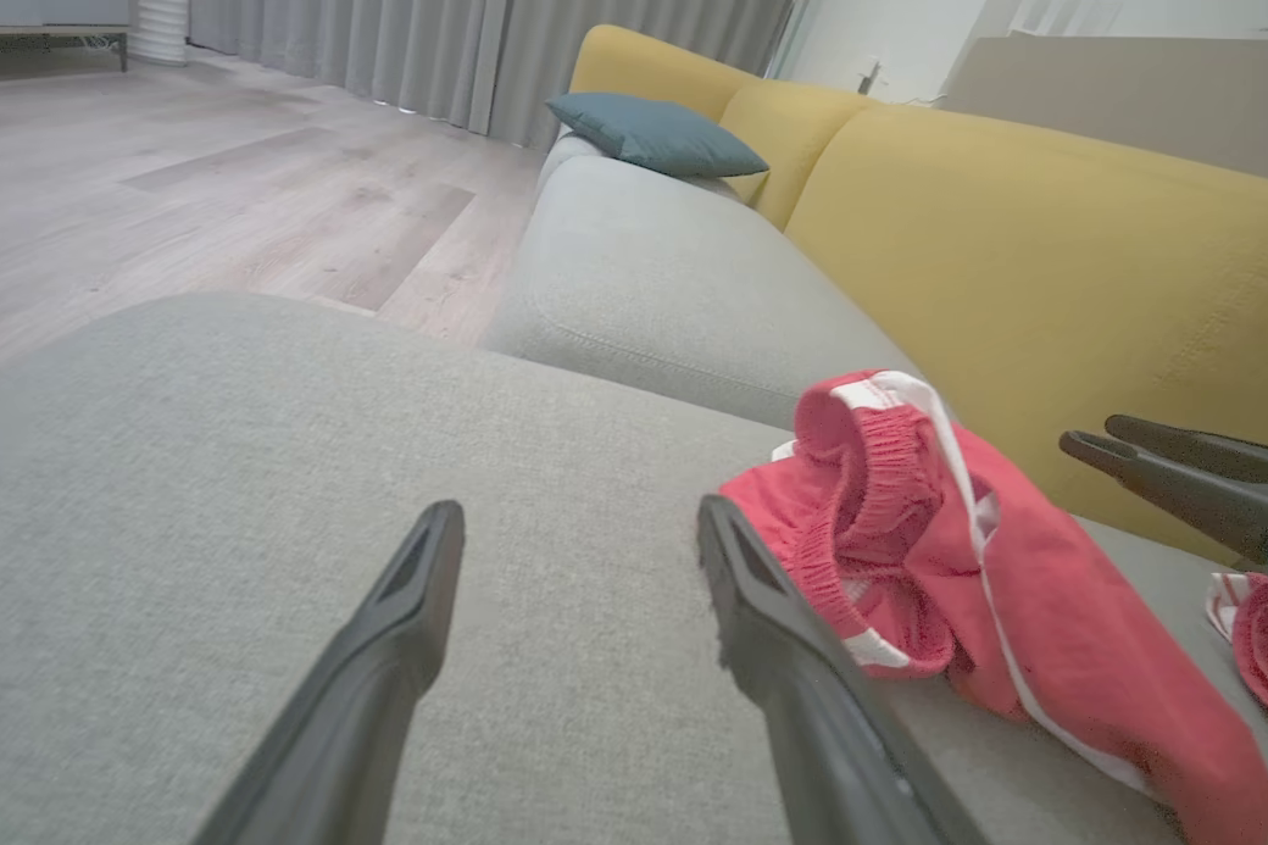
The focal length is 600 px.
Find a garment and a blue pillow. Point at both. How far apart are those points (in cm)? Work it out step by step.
Garment: at (967, 584), depth ≈ 22.6 cm
Blue pillow: at (656, 134), depth ≈ 151.1 cm
Difference in the image plane ≈ 89.3 cm
Depth difference = 151.1 − 22.6 = 128.5 cm
Total distance = √(difference in the image plane² + depth difference²) = √(89.3² + 128.5²) = 156.5 cm
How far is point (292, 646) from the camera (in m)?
0.19
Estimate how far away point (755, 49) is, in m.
3.11
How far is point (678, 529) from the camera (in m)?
0.29
